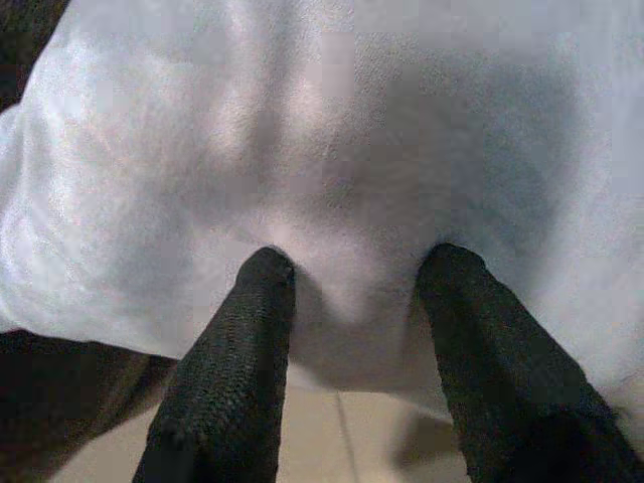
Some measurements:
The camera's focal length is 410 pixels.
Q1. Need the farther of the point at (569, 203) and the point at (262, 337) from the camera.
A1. The point at (569, 203).

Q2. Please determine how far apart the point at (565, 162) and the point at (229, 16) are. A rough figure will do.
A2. 3 inches.

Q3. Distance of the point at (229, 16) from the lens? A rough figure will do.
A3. 3 inches.

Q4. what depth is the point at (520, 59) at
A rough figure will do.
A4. 3 inches.

